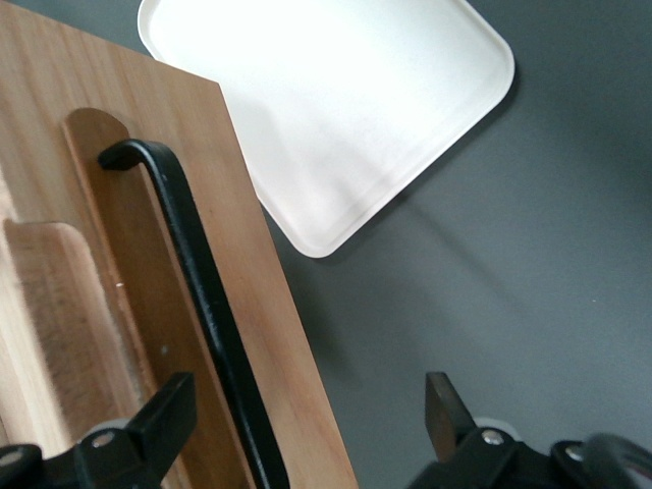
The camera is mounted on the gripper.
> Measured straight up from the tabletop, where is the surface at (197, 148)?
It's 21.1 cm up.
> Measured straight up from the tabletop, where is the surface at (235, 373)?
It's 26.8 cm up.
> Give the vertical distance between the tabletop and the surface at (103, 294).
It's 28.1 cm up.
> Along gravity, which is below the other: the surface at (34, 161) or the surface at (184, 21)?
It's the surface at (184, 21).
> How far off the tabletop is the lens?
The camera is at 36.7 cm.
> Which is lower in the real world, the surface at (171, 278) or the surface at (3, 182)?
The surface at (171, 278) is lower.
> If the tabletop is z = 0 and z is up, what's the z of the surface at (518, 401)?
It's 0.0 cm up.
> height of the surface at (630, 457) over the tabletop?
It's 26.9 cm up.
